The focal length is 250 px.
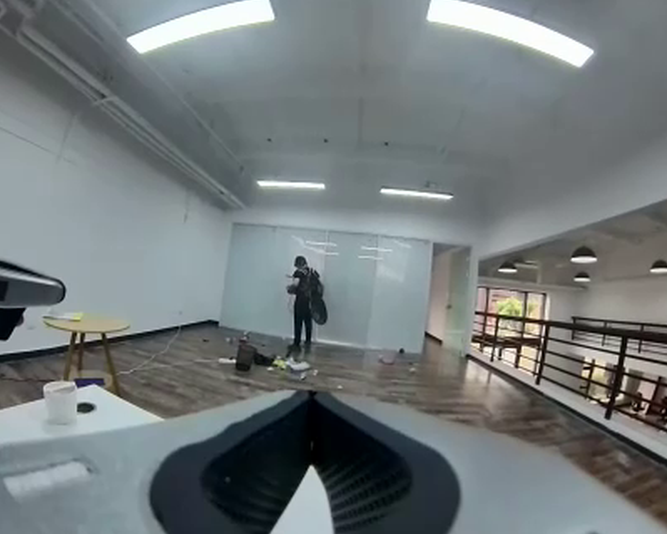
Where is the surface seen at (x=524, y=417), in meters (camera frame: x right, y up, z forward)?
(1.893, -1.446, 1.950)

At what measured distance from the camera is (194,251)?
4133 mm

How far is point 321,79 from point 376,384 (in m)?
3.695

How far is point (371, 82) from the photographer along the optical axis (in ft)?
8.676

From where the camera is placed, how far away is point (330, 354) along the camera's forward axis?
13.056ft

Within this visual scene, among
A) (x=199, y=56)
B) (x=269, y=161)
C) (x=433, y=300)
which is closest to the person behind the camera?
(x=199, y=56)

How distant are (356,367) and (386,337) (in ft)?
4.573

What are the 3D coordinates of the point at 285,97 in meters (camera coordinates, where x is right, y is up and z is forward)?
(-0.617, 2.273, 3.001)

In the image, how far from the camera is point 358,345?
183.62 inches

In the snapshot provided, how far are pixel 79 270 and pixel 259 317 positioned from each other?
3.285 m

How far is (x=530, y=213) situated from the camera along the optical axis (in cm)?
315.9

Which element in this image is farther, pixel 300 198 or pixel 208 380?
pixel 300 198

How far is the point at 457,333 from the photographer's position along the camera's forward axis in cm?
471.4

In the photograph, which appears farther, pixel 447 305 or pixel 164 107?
pixel 447 305

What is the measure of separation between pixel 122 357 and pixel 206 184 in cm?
293.0

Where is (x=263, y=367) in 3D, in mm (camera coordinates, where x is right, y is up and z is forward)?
(-859, -1246, 2918)

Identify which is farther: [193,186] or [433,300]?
[433,300]

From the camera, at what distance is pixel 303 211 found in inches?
197.27

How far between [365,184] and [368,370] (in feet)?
11.390

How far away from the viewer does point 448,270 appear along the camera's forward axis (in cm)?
553.3

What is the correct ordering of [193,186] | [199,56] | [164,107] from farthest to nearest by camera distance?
1. [193,186]
2. [164,107]
3. [199,56]

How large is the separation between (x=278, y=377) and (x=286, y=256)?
8.939 feet

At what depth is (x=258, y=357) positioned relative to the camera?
306.6 cm
